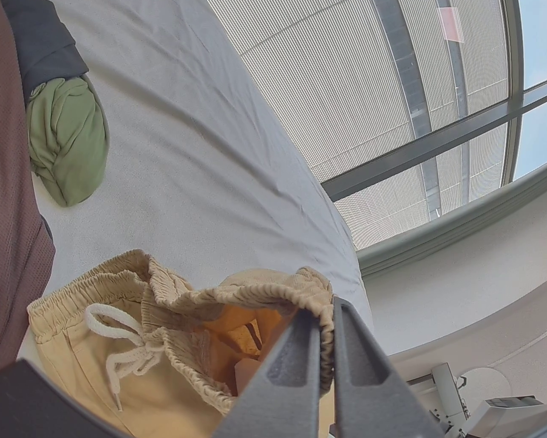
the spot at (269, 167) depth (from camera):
690 millimeters
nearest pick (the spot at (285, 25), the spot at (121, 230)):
the spot at (121, 230)
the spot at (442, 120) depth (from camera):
1102 millimeters
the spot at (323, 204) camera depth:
1162 millimeters
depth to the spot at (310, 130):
1245 millimeters
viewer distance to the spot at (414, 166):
1233 millimeters
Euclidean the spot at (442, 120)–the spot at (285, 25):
1177 millimeters
